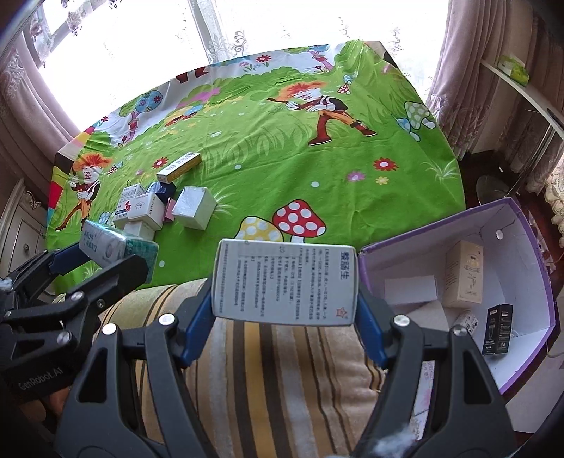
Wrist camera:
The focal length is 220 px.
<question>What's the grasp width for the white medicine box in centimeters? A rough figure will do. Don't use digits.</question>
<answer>Four centimetres.</answer>
